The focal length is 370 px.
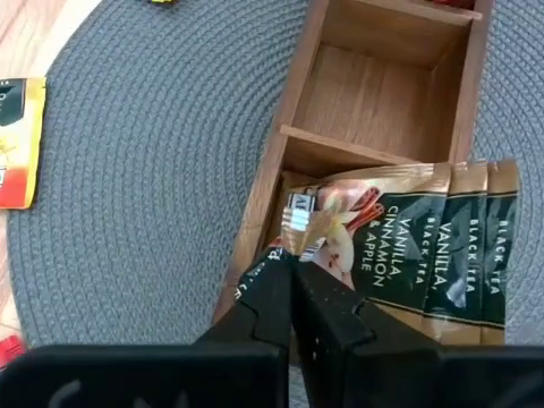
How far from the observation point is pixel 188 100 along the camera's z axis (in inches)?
7.97

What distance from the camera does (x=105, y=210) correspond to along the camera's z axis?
185 millimetres

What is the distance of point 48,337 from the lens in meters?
0.169

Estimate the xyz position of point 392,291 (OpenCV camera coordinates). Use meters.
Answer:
(0.039, 0.028, 0.120)

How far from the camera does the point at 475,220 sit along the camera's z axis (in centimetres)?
11.8

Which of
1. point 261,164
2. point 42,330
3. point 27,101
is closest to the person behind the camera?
point 261,164

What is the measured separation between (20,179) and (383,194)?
0.178 metres

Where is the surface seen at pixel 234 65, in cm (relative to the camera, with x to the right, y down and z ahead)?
(-2.2, -8.0, 20.9)

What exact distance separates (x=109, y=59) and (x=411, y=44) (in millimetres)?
166

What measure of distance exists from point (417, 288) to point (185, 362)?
101 millimetres

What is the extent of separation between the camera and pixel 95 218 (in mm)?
184

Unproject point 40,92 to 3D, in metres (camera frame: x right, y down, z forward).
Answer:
(-0.129, -0.062, 0.196)

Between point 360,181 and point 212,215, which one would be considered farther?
point 212,215

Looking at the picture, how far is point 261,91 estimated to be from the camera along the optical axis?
0.205 m

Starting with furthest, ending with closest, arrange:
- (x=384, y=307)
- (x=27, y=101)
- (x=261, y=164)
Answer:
(x=27, y=101) > (x=261, y=164) > (x=384, y=307)

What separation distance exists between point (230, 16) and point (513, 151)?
0.176 meters

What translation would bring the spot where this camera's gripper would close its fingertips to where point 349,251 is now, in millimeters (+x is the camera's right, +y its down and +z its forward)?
(22, -3, 17)

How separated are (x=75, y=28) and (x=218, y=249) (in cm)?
16.0

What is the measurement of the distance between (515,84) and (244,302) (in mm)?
216

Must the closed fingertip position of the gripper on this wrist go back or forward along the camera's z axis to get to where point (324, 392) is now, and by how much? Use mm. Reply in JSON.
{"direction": "back", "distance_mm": 37}

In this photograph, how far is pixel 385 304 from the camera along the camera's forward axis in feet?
0.394

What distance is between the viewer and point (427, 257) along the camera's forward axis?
0.120 meters

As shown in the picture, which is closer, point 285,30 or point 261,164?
point 261,164

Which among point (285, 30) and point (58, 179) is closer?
point (58, 179)

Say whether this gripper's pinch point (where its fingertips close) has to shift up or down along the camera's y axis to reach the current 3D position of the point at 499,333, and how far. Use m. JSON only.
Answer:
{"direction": "down", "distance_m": 0.019}

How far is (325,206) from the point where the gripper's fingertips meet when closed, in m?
0.031

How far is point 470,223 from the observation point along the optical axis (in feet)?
0.387
